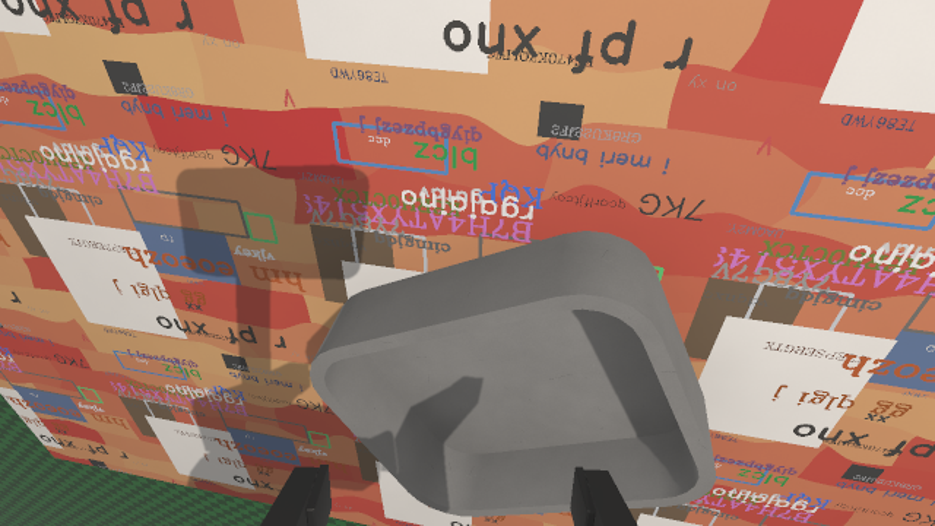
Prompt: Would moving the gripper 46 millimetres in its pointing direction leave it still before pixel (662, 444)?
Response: Yes.

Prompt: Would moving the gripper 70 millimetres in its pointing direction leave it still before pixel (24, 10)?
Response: Yes.

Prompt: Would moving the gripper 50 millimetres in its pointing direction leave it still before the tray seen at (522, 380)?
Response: Yes.

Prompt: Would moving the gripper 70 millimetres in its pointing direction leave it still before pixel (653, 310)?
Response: No.

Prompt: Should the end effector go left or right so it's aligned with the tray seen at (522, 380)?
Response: Right, I think.

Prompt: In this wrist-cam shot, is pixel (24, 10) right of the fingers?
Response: No.

